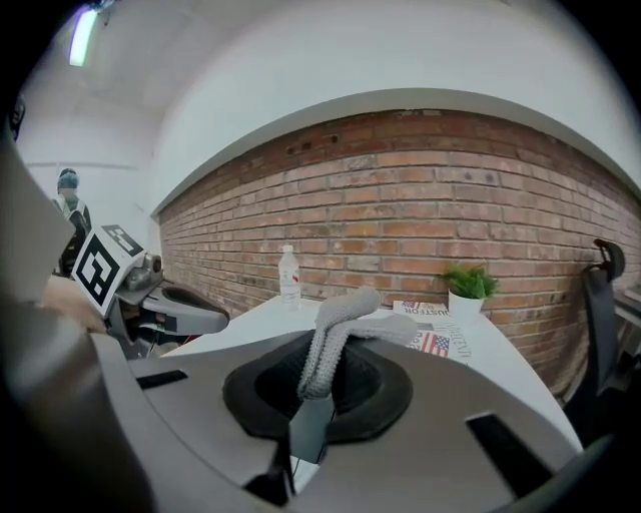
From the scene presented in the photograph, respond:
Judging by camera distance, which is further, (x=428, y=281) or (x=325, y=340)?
(x=428, y=281)

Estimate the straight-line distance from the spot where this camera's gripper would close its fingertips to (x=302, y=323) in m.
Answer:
0.372

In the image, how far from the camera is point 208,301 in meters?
0.181

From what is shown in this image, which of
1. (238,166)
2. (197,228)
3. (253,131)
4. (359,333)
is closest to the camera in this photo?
(359,333)

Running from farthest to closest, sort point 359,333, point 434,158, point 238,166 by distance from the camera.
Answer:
1. point 238,166
2. point 434,158
3. point 359,333

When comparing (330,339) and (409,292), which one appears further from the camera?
(409,292)

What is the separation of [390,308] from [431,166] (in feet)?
1.616

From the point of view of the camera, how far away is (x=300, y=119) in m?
0.432

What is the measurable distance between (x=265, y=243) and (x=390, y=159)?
0.602m

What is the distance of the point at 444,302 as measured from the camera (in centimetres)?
41.0

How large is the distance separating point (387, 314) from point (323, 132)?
2.338ft

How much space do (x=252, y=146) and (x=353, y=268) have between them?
2.283ft

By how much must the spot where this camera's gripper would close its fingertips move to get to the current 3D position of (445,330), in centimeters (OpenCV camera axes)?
(30.6, 12.7, 17.7)

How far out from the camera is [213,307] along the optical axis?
168 mm

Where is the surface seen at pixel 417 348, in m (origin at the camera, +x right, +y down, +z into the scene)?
(0.193, 0.188, 0.248)

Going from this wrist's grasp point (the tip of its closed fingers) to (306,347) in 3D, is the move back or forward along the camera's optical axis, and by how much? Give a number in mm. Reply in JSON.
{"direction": "back", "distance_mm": 21}

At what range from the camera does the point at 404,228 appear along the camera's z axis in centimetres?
44.3

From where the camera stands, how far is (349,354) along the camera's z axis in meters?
0.073

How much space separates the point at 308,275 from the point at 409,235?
0.390m

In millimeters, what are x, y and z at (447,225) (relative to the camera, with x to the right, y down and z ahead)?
(391, -92, 387)

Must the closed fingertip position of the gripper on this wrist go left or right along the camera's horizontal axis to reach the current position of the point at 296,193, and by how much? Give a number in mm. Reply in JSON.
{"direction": "left", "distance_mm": 92}

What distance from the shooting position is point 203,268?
95.8 cm

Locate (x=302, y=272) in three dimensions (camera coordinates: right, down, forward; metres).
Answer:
(-0.075, 0.067, 0.608)

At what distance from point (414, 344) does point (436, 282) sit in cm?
25.6

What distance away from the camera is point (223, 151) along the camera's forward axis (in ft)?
1.846

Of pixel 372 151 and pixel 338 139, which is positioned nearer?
pixel 372 151

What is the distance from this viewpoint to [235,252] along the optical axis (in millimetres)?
770
